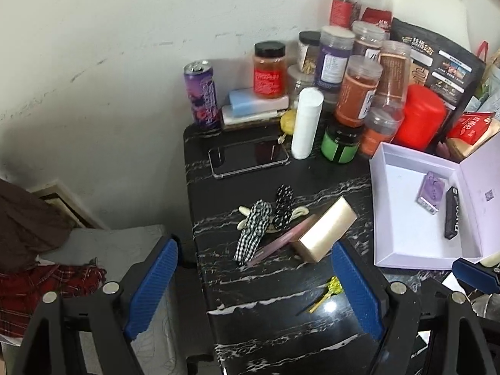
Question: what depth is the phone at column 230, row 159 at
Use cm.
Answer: approx. 44.4 cm

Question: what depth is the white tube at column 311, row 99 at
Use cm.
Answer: approx. 35.6 cm

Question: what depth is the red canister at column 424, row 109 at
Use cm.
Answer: approx. 33.9 cm

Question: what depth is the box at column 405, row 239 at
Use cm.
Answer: approx. 33.7 cm

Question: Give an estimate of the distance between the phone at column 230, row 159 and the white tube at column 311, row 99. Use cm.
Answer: approx. 18.7 cm

